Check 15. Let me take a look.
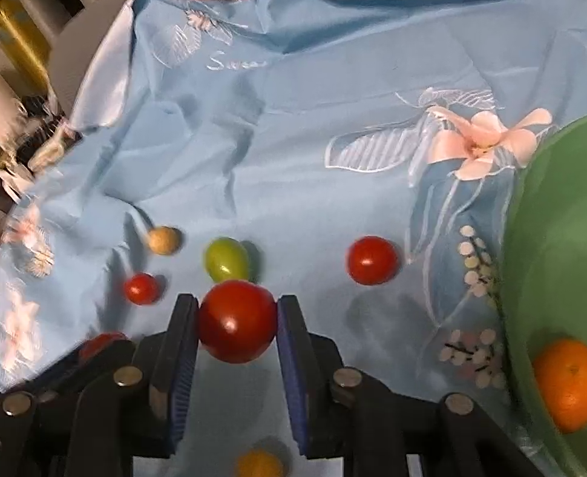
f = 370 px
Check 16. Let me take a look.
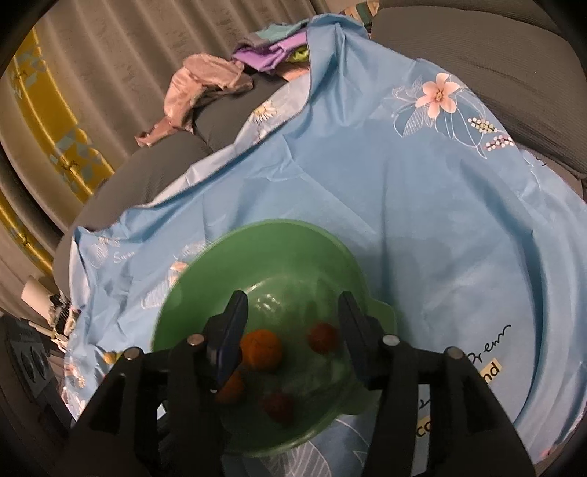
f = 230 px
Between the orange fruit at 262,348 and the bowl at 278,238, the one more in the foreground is the orange fruit.
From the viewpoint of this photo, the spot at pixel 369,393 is 0.095 m away.
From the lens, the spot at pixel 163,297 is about 0.306 m away.
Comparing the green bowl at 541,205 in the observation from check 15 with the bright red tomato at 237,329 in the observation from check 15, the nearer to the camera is the bright red tomato.
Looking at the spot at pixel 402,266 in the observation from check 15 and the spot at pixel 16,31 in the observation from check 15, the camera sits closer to the spot at pixel 402,266 in the observation from check 15.
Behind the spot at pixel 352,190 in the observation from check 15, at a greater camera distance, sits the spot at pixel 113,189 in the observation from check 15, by 0.128 m.
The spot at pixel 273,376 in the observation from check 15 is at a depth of 0.219 m.
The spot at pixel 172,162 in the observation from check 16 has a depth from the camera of 0.500 m.
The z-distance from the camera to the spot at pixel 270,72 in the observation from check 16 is 0.451 m.
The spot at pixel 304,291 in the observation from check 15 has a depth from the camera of 0.249 m.
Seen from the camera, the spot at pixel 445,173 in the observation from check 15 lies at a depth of 0.224 m.
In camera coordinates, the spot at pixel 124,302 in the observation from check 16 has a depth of 0.352 m.
